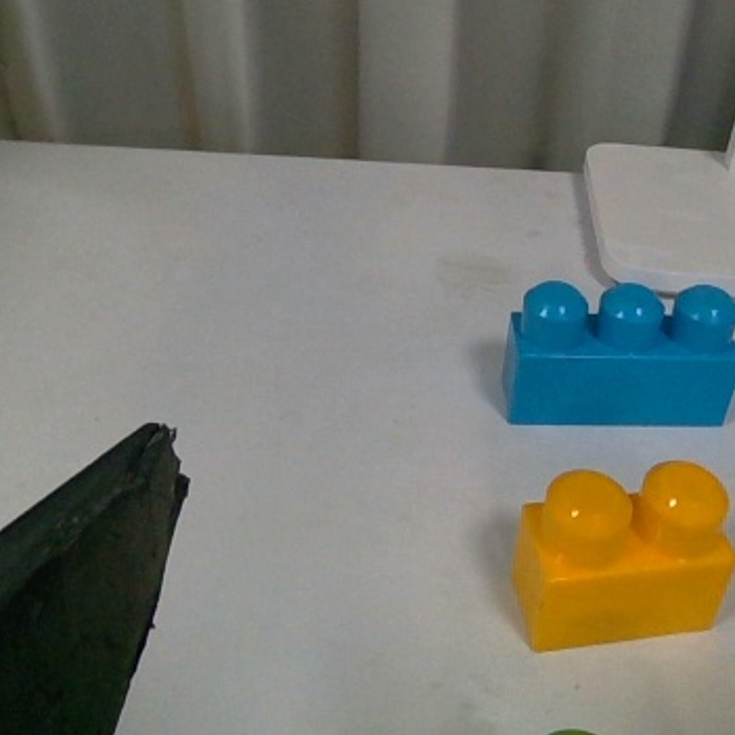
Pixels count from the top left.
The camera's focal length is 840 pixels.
Moving straight along its axis, the tool tip reaches the level of the yellow block at (612, 566) after one hundred three millimetres.
Relative to the jaws, the side-to-side position of the yellow block at (612, 566) is forty-four millimetres to the right.
Along the tool axis, the blue brick at (627, 363) sits beyond the tool tip by two hundred eleven millimetres.
In the left-right direction, the blue brick at (627, 363) is displaced from the claw by seventy millimetres to the right.
